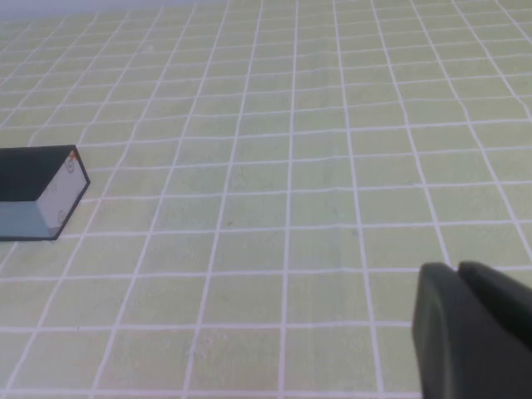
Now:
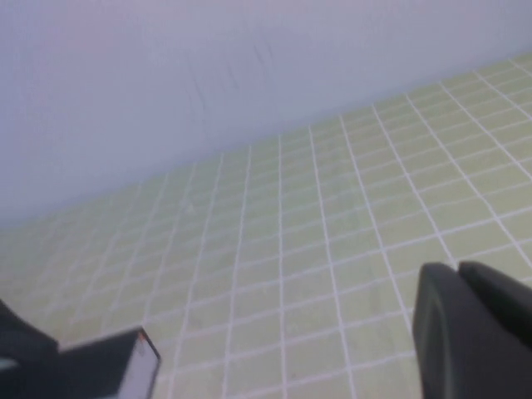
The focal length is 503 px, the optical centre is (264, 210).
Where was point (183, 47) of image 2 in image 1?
out of view
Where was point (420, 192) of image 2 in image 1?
[399, 84]
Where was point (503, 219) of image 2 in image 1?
[475, 125]
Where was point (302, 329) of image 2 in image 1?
[248, 185]
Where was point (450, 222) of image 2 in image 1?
[423, 117]
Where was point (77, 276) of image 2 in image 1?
[9, 89]
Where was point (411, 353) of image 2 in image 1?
[355, 225]
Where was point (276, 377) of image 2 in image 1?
[211, 223]
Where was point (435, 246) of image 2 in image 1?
[402, 136]
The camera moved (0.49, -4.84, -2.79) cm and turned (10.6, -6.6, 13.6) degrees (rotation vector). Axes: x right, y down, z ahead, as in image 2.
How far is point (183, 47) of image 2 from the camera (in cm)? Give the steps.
Match in image 1: out of view, so can't triangulate
Estimated depth ≈ 71.7 cm
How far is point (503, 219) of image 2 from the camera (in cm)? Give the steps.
Match in image 1: (475, 125)
Lens distortion: small
Corrected for the turn = (475, 125) rotated by (-10.6, 6.6, -13.6) degrees = (524, 161)
Shift in y = 161 - 219 = -58 px
Pixels from centre = 161 - 210 = -49 px
Depth = (focal length × move down - pixels from centre × move ahead) / shift = (503 × (-4.84) - (-49) × (-2.79)) / (-58) = (-2434.52 - 136.71) / (-58) = -2571.23 / (-58) = 44.3 cm
